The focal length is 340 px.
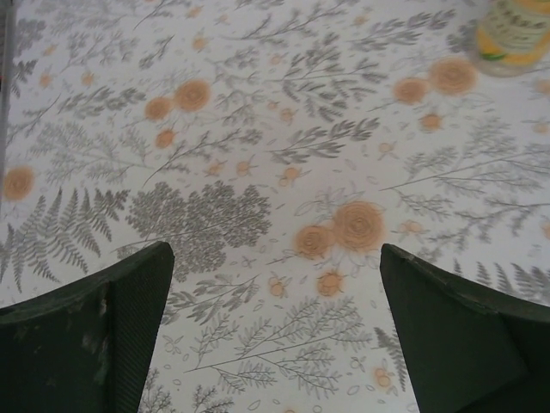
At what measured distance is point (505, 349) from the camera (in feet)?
0.215

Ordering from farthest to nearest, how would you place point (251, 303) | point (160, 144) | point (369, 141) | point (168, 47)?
point (168, 47) > point (160, 144) > point (369, 141) > point (251, 303)

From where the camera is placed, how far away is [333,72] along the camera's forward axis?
0.340 m

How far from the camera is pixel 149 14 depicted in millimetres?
404

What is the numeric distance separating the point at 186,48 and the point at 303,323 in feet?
1.048

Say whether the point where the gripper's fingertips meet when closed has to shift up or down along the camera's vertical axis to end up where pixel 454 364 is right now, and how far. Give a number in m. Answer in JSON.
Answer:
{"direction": "down", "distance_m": 0.021}

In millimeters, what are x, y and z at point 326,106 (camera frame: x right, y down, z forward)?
(54, -99, 331)

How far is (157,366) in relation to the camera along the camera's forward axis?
0.292m

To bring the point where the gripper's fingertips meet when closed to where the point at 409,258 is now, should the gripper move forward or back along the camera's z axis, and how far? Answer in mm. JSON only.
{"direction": "back", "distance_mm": 30}

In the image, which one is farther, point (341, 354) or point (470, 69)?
point (470, 69)

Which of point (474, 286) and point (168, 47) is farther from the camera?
point (168, 47)

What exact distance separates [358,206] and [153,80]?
0.265 m

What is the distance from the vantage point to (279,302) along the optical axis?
11.40 inches

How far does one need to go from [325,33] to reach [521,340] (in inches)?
14.19

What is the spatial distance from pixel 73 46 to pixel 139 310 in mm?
427

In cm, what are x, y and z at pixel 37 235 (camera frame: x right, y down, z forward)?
(-24.5, 2.9, 34.8)

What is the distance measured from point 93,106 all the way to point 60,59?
0.298 ft

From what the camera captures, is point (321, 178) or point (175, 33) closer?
point (321, 178)

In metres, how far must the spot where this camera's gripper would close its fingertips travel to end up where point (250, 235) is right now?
0.162

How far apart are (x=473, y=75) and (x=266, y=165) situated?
0.698 feet

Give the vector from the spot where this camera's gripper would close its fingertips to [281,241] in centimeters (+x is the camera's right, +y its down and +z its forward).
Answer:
(0.7, 1.2, 15.4)

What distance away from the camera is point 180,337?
0.969 feet

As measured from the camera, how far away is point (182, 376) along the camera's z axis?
28.6 centimetres

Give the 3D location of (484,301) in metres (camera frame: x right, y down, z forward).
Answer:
(0.052, 0.023, 0.082)

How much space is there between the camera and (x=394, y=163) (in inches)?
12.01

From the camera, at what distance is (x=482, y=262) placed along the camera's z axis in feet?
0.889

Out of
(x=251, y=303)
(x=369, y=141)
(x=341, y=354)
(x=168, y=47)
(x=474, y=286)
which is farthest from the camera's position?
(x=168, y=47)
